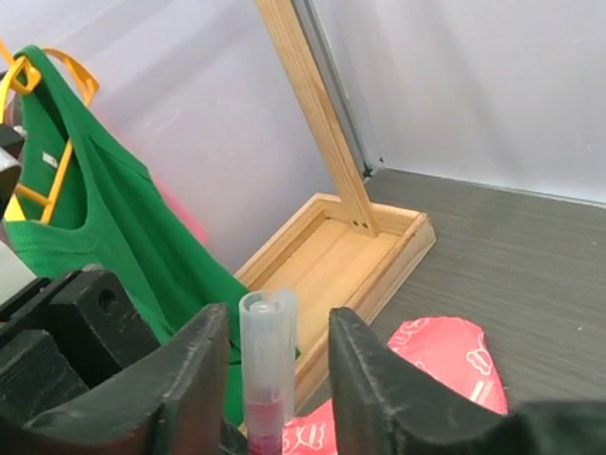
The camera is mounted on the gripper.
[INFO] depth of the point at column 140, row 45 (centimetres): 77.7
[INFO] the point at column 585, row 389 z-depth (centimetres): 58.9
[INFO] the point at column 564, row 195 depth (centimetres): 83.6
[INFO] the point at column 482, row 332 or the point at column 205, row 207 nearer camera: point at column 482, row 332
[INFO] distant one of the point at column 524, row 311, the point at column 406, row 26: point at column 406, row 26
[INFO] measured distance the point at column 585, row 389 to the point at column 564, row 195 (centimetres): 34.1
